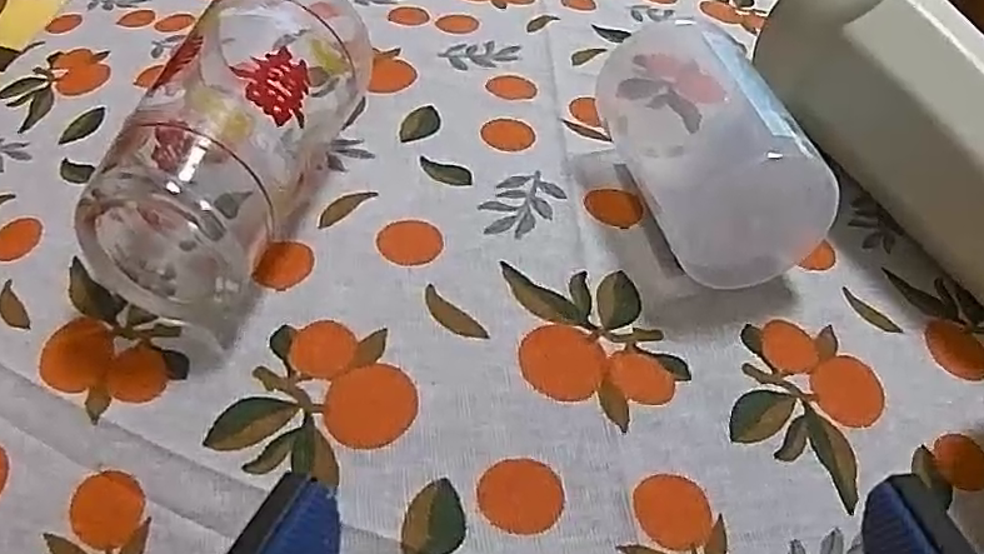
Question: Suppose the image is mirrored so that its left and right trade places. Is the frosted plastic cup at 719,173 then on the right or left side?
Answer: left

Question: Working right-to-left across the frame, which of the cream cup at 925,123 and the frosted plastic cup at 719,173 gets handled last, the cream cup at 925,123 or the frosted plastic cup at 719,173?
Answer: the frosted plastic cup

Question: Pulling the cream cup at 925,123 toward the side edge of the photo it's farthest from: left or right?
Answer: left

